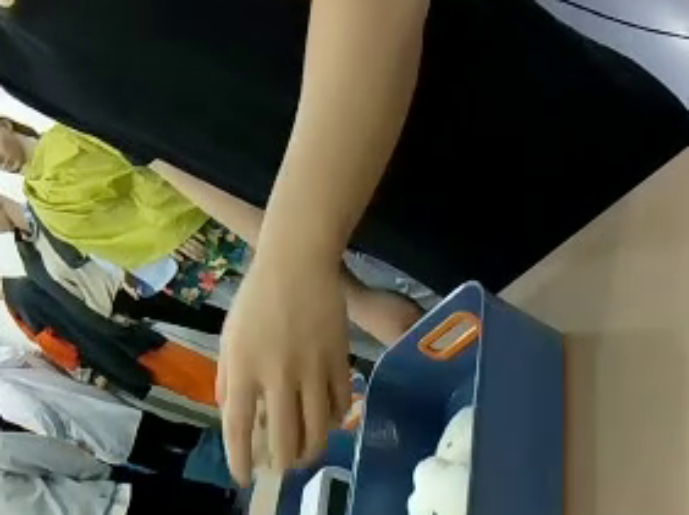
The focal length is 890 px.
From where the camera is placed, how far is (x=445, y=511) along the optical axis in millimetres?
683

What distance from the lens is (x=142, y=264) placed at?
8.425ft

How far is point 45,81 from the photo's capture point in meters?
0.819

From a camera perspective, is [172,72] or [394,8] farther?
[172,72]

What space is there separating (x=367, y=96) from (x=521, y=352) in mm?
237

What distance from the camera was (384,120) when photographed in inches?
24.90

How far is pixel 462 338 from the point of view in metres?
0.785

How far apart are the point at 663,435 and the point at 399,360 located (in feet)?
1.013

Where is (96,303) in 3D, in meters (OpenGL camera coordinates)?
(-0.910, -0.156, -3.169)

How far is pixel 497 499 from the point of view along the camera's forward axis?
610 mm

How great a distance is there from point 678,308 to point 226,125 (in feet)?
1.380

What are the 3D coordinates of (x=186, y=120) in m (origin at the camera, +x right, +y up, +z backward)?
(-0.143, 0.126, -0.796)

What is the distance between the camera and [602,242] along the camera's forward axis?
2.446 ft

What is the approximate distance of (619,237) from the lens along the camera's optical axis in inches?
28.46

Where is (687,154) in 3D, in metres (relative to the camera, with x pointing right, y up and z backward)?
(0.274, 0.088, -0.676)

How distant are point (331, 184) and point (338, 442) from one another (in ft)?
1.493

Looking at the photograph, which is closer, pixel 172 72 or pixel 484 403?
pixel 484 403

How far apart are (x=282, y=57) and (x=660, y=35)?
2.122 meters

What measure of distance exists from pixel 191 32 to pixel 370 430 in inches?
15.54

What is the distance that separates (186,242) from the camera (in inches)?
98.25
